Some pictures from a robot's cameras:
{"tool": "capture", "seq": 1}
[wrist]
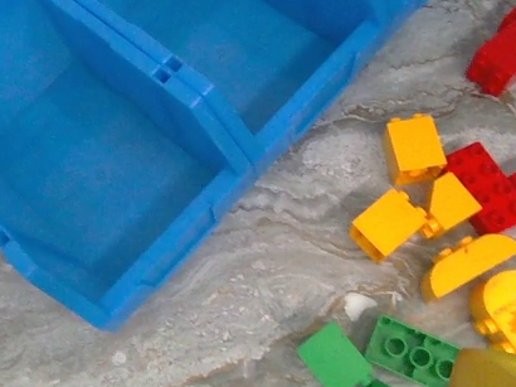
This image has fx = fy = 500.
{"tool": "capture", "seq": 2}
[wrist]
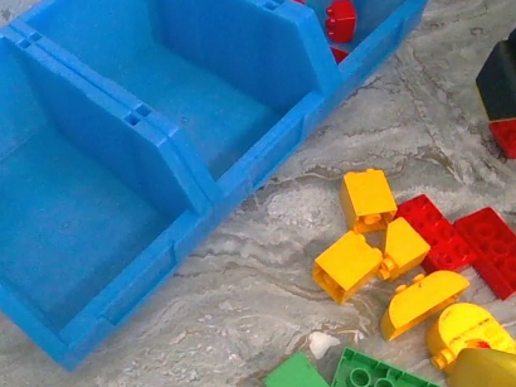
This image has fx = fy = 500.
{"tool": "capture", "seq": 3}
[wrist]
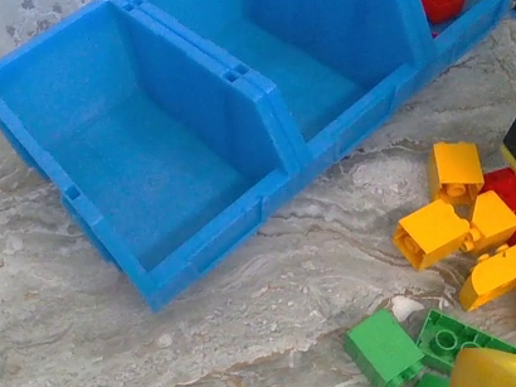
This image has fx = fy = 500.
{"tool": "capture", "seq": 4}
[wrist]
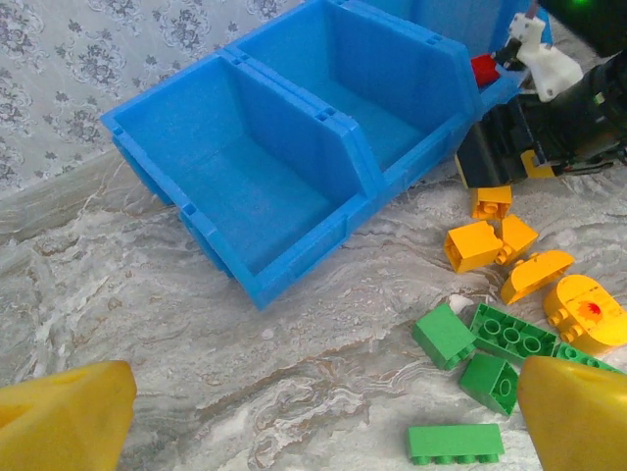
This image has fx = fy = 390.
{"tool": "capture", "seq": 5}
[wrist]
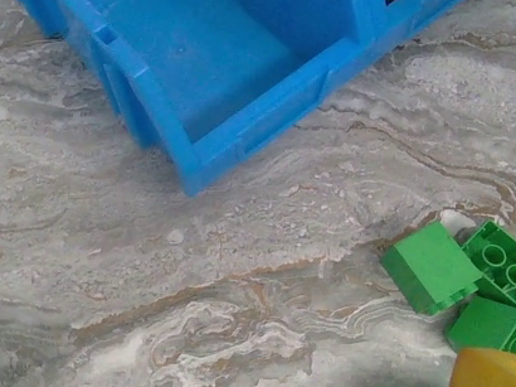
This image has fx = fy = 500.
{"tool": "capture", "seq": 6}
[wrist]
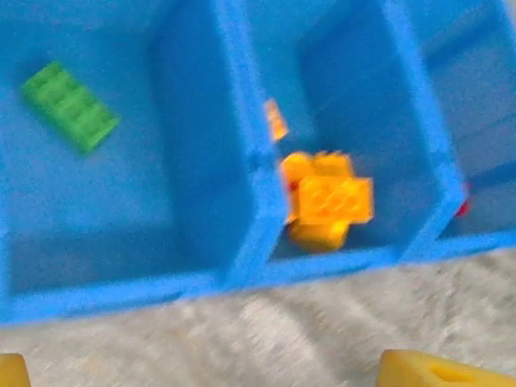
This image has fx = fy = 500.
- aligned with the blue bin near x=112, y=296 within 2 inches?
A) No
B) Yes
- A)
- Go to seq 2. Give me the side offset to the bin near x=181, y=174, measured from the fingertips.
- Left by 0.5 inches
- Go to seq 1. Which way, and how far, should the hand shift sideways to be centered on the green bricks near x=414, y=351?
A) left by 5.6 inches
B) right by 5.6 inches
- B)
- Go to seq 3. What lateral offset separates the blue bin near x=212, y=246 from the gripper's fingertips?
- Right by 0.4 inches
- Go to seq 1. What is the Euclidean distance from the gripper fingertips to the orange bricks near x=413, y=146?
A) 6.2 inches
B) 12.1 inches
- B)
